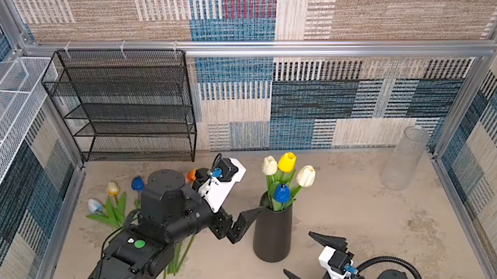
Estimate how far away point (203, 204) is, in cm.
64.5
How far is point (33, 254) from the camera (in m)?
1.001
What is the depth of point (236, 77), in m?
1.074
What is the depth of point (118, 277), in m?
0.508
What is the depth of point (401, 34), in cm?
98.5
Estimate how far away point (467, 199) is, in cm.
114.5
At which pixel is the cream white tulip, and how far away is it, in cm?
(306, 177), 76.0 cm
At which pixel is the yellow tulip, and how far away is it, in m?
(287, 162), 0.789 m
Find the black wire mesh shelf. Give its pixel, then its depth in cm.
(120, 104), 112.8 cm
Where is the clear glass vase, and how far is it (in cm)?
(402, 163), 106.0 cm
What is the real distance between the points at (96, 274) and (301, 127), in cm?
87.1
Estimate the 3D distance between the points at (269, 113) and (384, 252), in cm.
53.1
